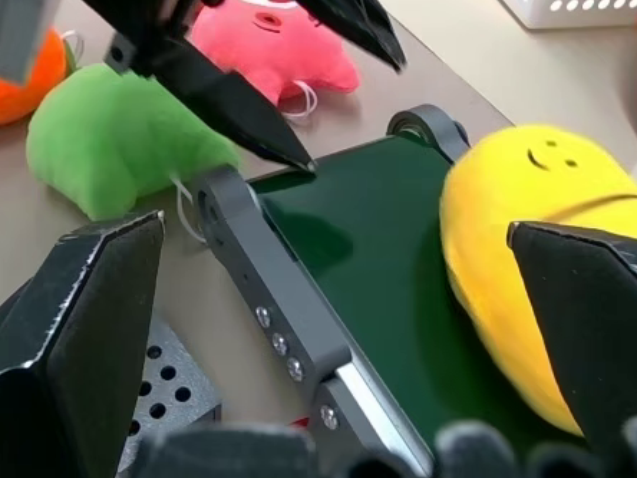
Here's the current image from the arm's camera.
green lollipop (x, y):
No green lollipop visible.
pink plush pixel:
(270, 38)
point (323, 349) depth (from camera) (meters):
0.177
